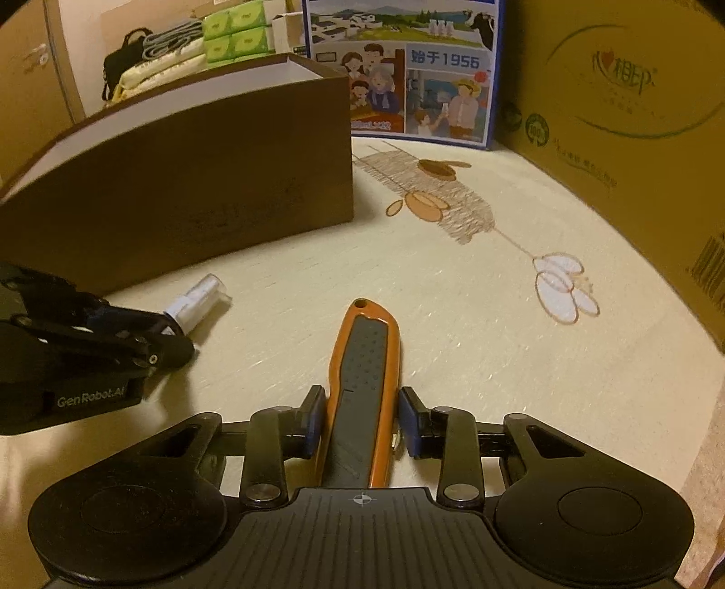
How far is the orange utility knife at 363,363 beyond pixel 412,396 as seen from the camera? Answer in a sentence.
Along the viewing axis, the orange utility knife at 363,363 lies beyond pixel 412,396 by 2.1 centimetres.

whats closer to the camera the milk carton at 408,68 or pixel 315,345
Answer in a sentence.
Measured from the camera, the closer of the milk carton at 408,68 and pixel 315,345 is pixel 315,345.

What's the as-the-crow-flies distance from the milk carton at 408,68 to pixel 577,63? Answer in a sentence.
The Euclidean distance from the milk carton at 408,68 to pixel 577,63 measures 18.9 centimetres.

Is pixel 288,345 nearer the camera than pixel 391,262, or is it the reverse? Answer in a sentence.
In the comparison between pixel 288,345 and pixel 391,262, the closer to the camera is pixel 288,345.

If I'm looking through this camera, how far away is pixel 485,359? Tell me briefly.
In camera coordinates, pixel 485,359 has a depth of 18.1 centimetres.

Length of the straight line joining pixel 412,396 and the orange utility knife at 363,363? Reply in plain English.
Straight-line distance, pixel 412,396 to the orange utility knife at 363,363: 2.9 centimetres.

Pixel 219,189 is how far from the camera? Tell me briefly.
Along the camera's viewing axis, pixel 219,189 is 20.7 centimetres out.

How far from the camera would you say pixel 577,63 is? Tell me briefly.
The distance between the lens and pixel 577,63 is 21.1 centimetres.

